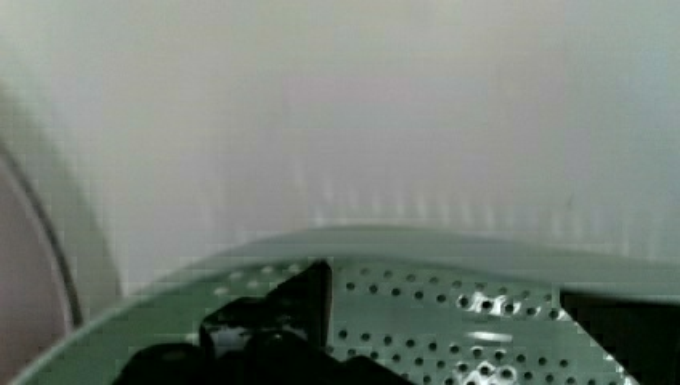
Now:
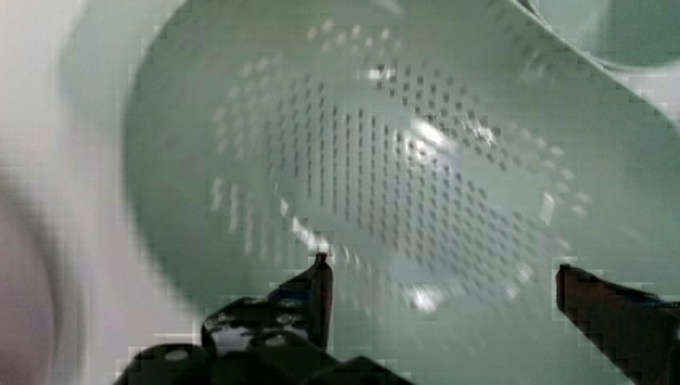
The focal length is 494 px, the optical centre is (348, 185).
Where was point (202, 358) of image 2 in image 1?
on the gripper
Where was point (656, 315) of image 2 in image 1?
on the gripper
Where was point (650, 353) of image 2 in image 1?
on the gripper
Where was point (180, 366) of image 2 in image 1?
on the gripper
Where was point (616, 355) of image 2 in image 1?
on the gripper
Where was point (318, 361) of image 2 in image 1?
on the gripper
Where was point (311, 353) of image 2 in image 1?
on the gripper
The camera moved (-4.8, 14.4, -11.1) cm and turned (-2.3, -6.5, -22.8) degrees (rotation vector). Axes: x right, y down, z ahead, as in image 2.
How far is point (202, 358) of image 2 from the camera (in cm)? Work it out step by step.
Same point in image 1: it moves with the camera, so can't triangulate
Estimated depth ≈ 9.3 cm
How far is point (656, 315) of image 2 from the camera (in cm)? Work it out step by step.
Same point in image 1: it moves with the camera, so can't triangulate
Estimated depth ≈ 12.3 cm
